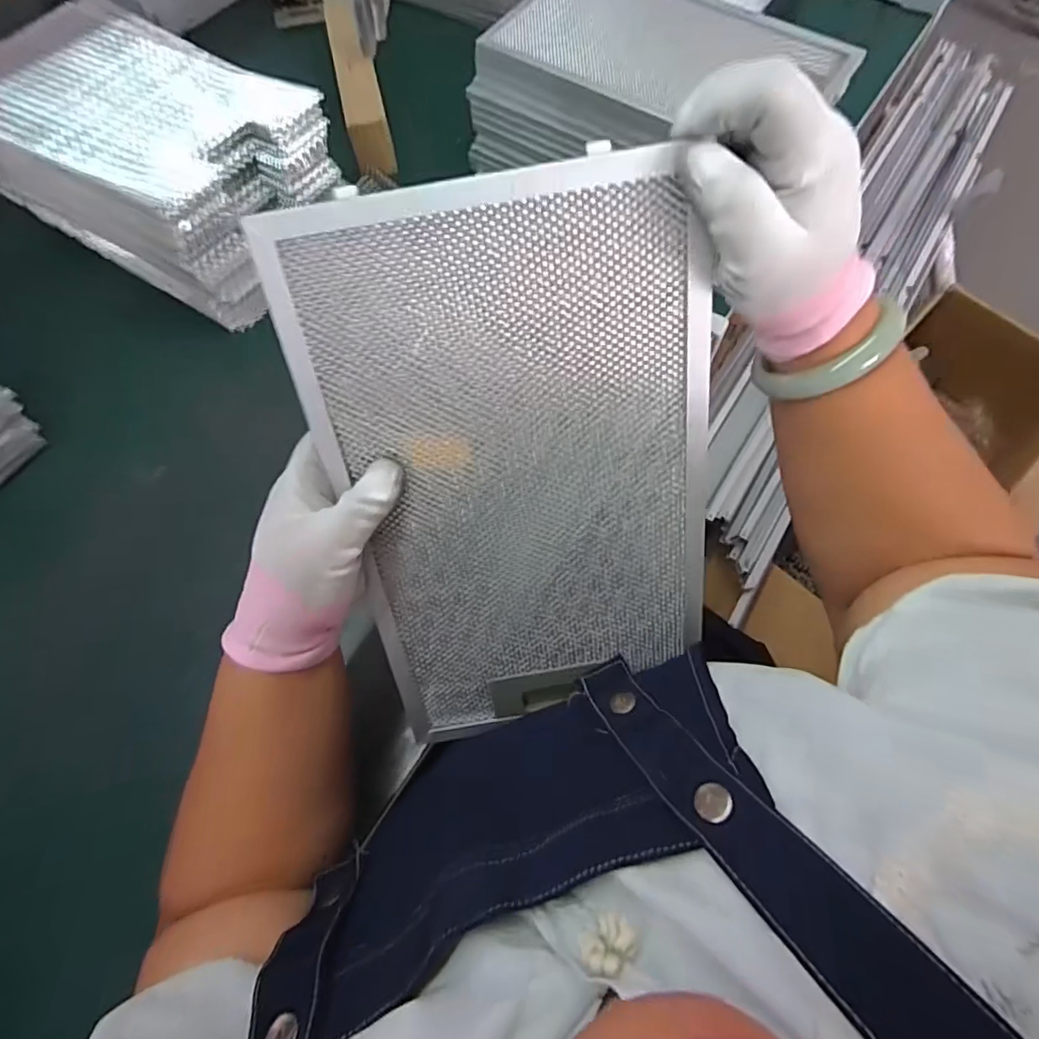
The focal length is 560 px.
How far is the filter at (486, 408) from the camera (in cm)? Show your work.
Endpoints: (391, 189), (561, 698)
Physical size ~ 30.4 cm
Apparent size = sqrt((561 - 391)**2 + (698 - 189)**2) = 537 px
Depth = focal length * physical size / apparent size = 560 * 30.4 / 537 = 31.7 cm
